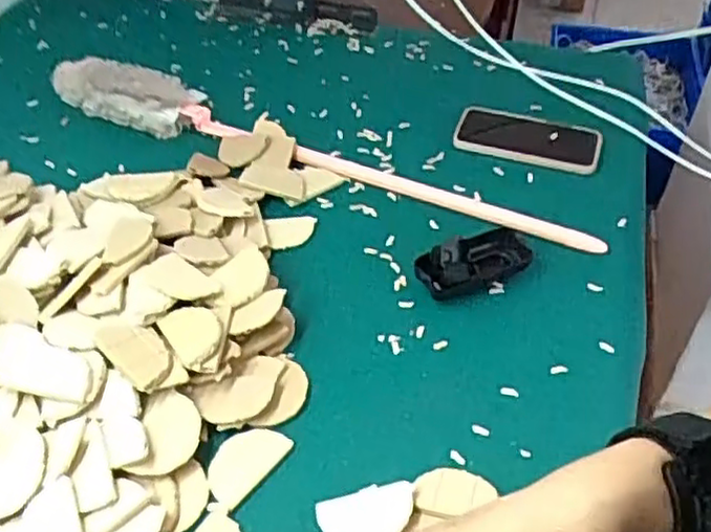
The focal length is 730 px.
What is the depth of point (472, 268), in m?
0.684
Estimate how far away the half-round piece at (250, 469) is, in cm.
56.1
